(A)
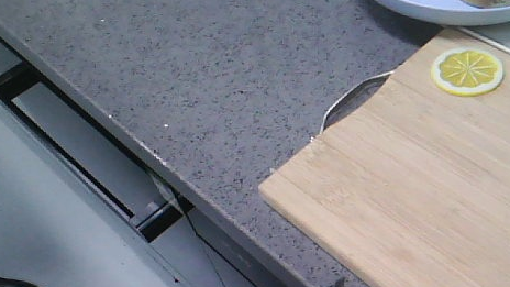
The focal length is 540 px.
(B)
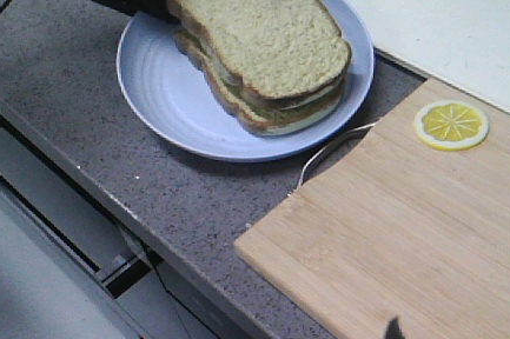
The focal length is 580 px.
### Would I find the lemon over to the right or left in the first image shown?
right

